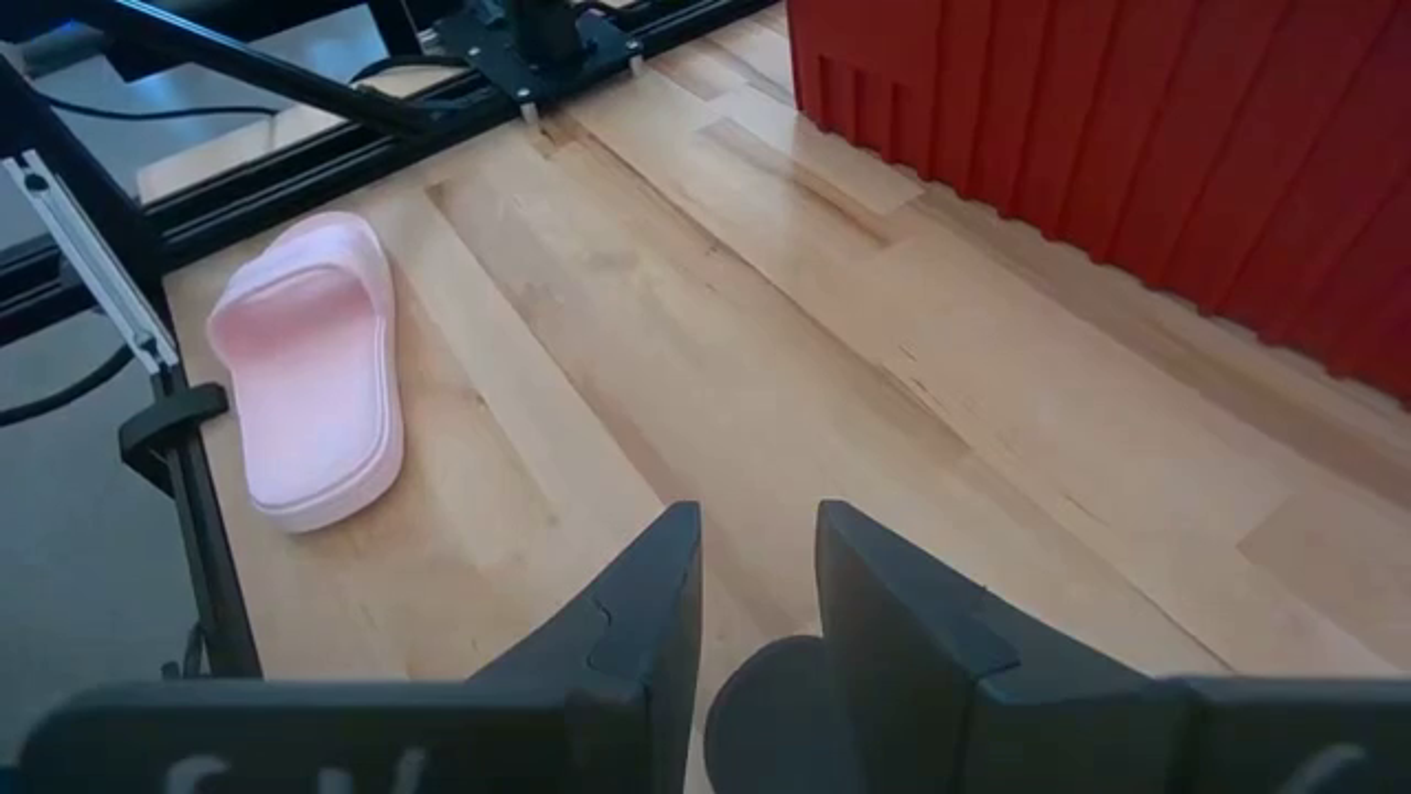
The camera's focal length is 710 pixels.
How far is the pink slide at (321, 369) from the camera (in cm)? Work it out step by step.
Real span ~ 9.0 cm
Opposite edges: (235, 393), (392, 351)
Span in the image = sqrt((392 - 235)**2 + (393 - 351)**2) = 163 px
Distance from the camera = focal length * real span / span in the image = 710 * 9.0 / 163 = 39.2 cm
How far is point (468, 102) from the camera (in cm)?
59.4
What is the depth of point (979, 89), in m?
0.409
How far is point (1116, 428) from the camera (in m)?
0.351
